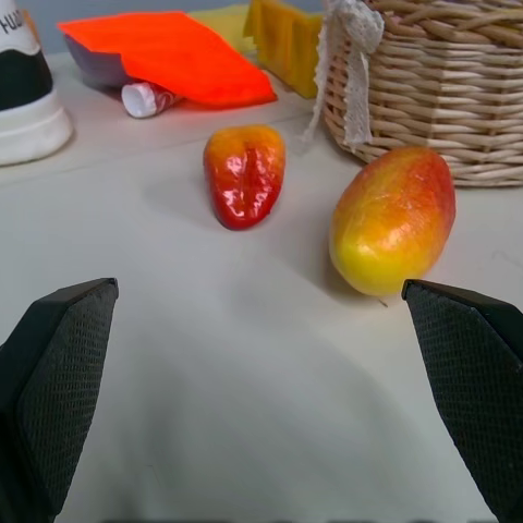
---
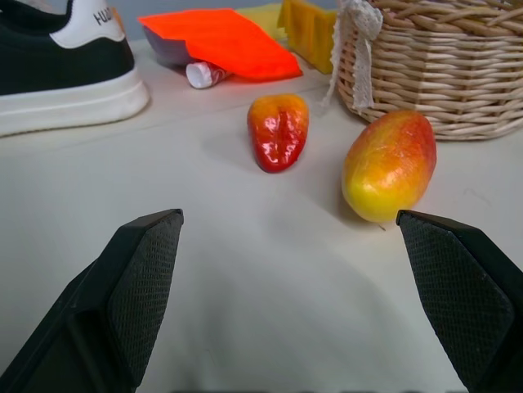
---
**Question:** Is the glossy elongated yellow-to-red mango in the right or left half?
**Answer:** right

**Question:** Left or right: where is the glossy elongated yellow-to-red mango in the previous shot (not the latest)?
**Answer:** right

